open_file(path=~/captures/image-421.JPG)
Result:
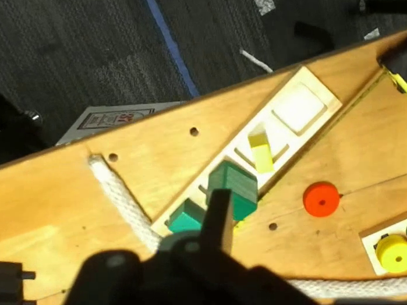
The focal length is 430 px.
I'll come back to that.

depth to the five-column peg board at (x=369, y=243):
17.5 inches
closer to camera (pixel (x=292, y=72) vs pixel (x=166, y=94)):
pixel (x=292, y=72)
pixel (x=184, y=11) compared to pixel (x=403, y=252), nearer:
pixel (x=403, y=252)
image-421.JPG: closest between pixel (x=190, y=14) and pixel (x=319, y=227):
pixel (x=319, y=227)
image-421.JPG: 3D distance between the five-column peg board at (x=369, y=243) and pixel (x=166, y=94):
37.7 inches
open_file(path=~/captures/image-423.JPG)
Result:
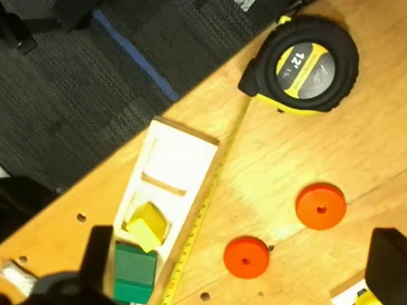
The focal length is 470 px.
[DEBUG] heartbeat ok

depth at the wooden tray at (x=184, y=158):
14.9 inches
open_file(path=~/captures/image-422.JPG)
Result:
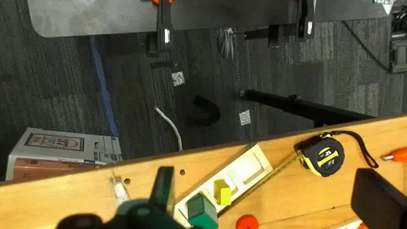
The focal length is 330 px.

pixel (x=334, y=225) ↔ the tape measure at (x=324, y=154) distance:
6.3 inches
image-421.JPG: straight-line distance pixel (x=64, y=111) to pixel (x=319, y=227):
41.6 inches
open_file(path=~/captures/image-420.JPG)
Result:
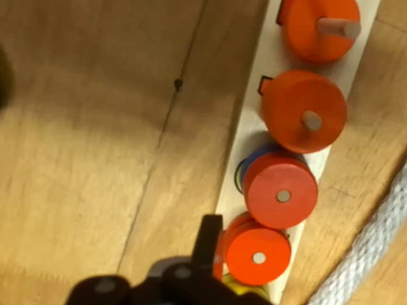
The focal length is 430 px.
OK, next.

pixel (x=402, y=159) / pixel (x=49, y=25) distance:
7.9 inches
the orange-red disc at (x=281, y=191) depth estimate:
8.0 inches
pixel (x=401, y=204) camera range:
9.3 inches
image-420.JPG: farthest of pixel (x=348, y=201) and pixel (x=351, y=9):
pixel (x=348, y=201)
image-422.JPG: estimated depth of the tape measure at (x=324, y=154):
20.0 inches
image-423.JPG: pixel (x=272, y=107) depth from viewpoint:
14.1 inches
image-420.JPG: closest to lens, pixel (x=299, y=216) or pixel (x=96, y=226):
pixel (x=299, y=216)
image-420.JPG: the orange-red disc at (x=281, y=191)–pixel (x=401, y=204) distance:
3.3 inches
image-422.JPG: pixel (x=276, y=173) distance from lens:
20.6 inches
